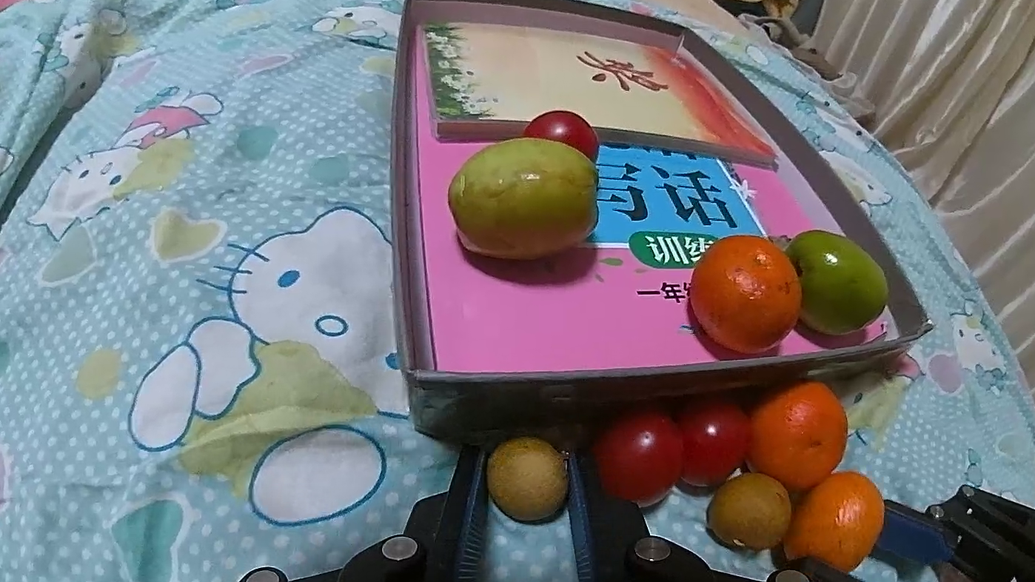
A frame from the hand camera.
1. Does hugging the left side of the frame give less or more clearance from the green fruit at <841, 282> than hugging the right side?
more
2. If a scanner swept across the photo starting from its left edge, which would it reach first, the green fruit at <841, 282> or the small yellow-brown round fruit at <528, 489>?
the small yellow-brown round fruit
